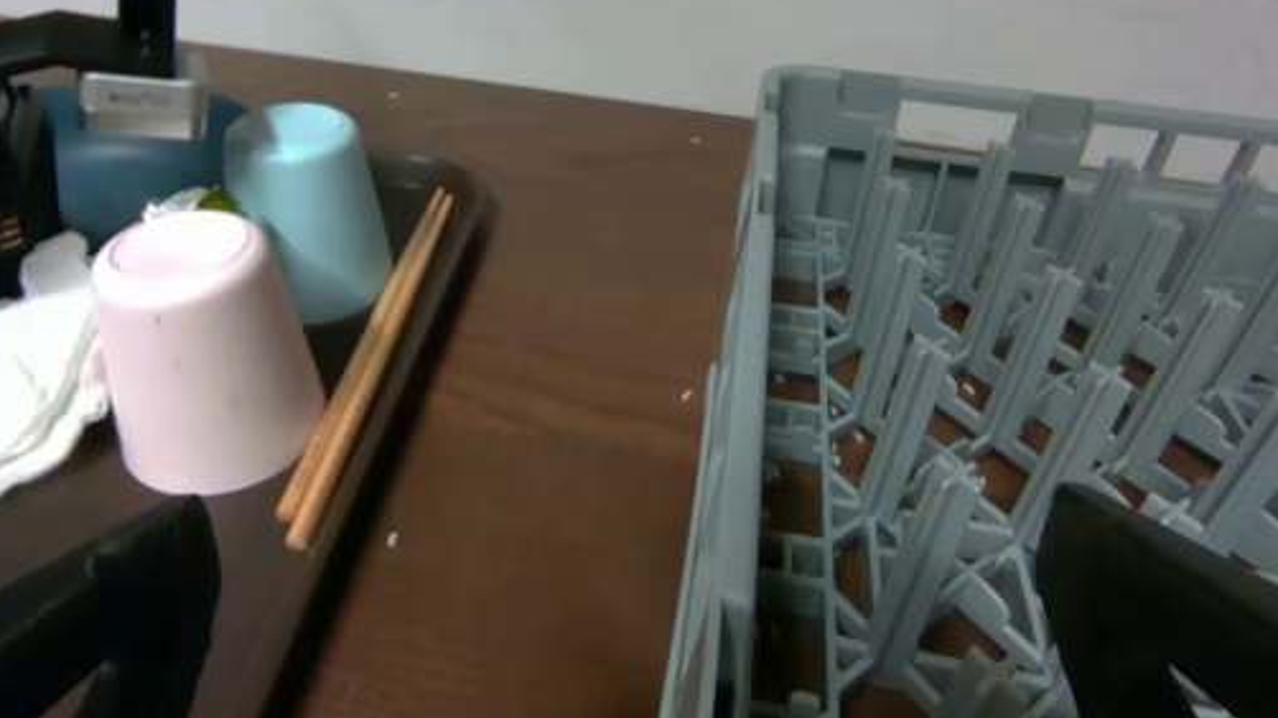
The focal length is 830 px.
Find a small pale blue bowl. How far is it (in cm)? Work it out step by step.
Pixel: (299, 176)
Edge pixels: (275, 105), (340, 320)
Size in the image = sqrt((340 - 275)^2 + (320 - 105)^2) = 225 px
Physical size ≈ 10.1 cm
Depth = focal length * physical size / size in the image = 830 * 10.1 / 225 = 37.3 cm
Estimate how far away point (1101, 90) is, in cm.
54.6
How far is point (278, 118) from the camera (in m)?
0.367
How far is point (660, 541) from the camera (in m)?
0.298
